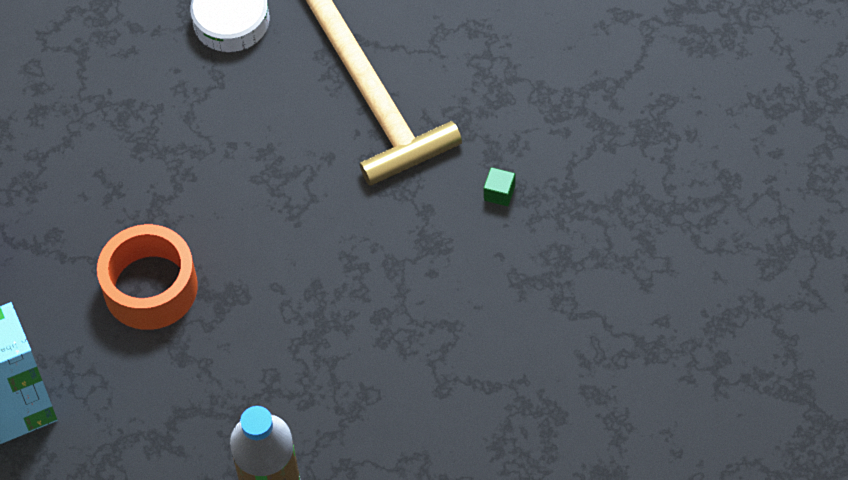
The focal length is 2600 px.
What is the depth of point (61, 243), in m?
2.77
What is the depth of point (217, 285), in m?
2.73
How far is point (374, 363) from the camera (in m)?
2.68
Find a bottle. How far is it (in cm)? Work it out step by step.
Pixel: (263, 447)
Endpoints: (232, 451), (291, 440)
Size in pixels = sqrt((291 - 232)^2 + (451 - 440)^2) = 60 px
Actual size ≈ 5.8 cm
Depth = focal length * actual size / size in pixels = 2600 * 5.8 / 60 = 251.3 cm
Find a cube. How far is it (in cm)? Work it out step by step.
Pixel: (499, 186)
Endpoints: (495, 202), (503, 170)
Size in pixels = sqrt((503 - 495)^2 + (202 - 170)^2) = 33 px
Actual size ≈ 3.5 cm
Depth = focal length * actual size / size in pixels = 2600 * 3.5 / 33 = 275.8 cm
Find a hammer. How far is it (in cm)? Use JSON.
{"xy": [381, 105], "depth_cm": 280.6}
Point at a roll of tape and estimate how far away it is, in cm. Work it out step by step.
Pixel: (134, 250)
Endpoints: (133, 227), (161, 326)
Size in pixels = sqrt((161 - 133)^2 + (326 - 227)^2) = 103 px
Actual size ≈ 10.8 cm
Depth = focal length * actual size / size in pixels = 2600 * 10.8 / 103 = 272.6 cm
